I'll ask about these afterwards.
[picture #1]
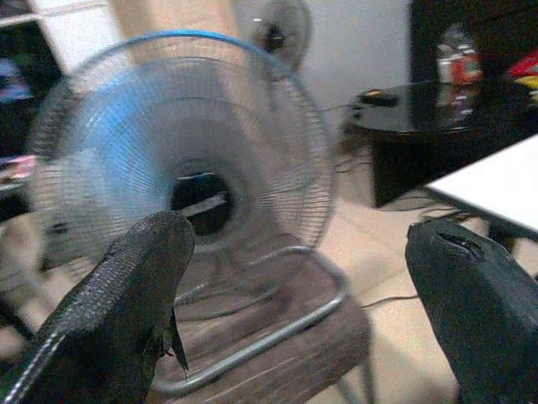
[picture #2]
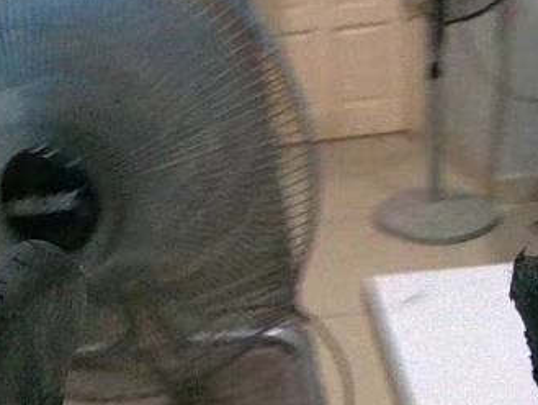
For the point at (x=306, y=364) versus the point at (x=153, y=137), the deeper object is the point at (x=306, y=364).
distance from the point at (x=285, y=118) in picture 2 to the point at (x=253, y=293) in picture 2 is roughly 164 mm
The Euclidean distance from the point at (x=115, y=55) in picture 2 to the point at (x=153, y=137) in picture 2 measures 70 mm.
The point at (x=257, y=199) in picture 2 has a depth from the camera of 561 mm.
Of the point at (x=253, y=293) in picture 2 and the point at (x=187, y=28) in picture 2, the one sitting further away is the point at (x=253, y=293) in picture 2.
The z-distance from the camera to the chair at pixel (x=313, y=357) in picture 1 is 543 mm.
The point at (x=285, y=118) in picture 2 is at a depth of 543 mm.
